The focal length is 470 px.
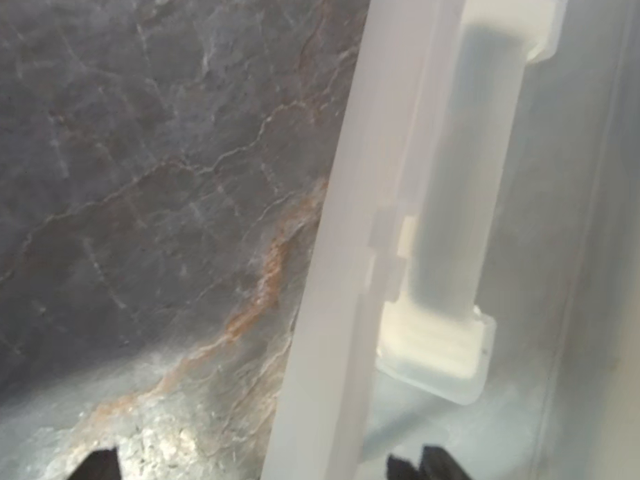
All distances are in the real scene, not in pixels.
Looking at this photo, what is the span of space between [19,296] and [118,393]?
0.125 ft

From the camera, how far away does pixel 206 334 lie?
142 mm

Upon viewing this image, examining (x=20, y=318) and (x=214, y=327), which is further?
(x=214, y=327)

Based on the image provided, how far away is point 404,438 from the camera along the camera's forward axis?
0.18m

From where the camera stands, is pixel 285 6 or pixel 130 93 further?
pixel 285 6

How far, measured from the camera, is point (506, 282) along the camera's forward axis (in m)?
0.20

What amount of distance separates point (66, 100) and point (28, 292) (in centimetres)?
4.9

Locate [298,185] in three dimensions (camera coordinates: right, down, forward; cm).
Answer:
(-0.8, -1.7, 15.3)

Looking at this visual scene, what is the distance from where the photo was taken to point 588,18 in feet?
0.69

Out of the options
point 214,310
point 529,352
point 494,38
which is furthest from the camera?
point 529,352

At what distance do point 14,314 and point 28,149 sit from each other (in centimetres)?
4.1

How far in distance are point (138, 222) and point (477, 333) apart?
5.45 inches

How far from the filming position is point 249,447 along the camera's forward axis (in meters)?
0.15

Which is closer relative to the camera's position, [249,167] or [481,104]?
[249,167]

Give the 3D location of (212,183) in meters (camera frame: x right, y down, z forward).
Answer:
(-0.033, -0.016, 0.138)

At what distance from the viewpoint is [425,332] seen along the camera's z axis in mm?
185

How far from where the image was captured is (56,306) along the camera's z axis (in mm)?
120

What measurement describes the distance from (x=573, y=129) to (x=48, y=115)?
20.4cm

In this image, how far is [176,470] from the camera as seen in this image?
142 millimetres

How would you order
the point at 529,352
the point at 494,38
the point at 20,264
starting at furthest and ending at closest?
the point at 529,352 > the point at 494,38 > the point at 20,264

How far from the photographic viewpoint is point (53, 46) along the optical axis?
11.3 cm

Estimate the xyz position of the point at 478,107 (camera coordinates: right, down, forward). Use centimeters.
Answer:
(5.9, -4.8, 18.7)

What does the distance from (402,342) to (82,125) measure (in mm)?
129
